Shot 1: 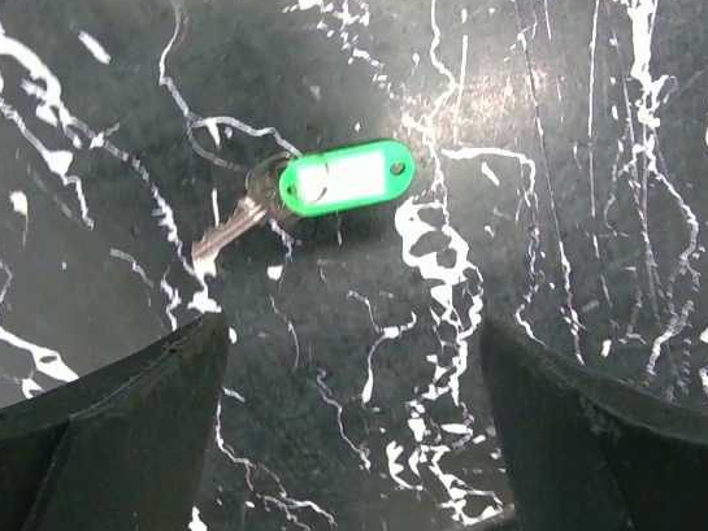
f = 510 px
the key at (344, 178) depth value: 18.2 cm
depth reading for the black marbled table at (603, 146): 19.6 cm
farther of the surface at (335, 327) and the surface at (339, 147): the surface at (335, 327)
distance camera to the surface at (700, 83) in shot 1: 19.0 cm
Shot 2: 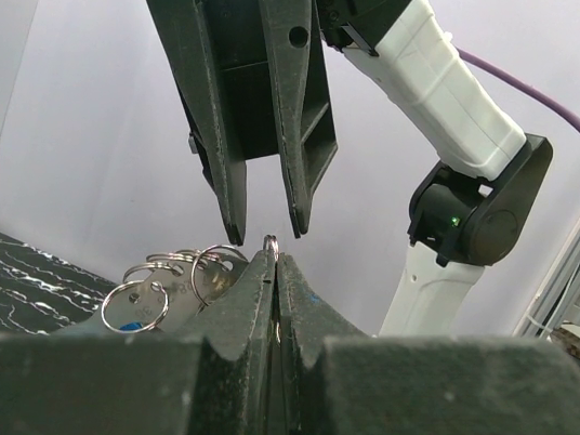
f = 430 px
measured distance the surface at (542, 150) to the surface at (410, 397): 42.4 cm
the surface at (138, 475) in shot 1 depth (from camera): 8.8 cm
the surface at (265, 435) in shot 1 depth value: 23.8 cm
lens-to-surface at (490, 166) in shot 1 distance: 19.3 cm
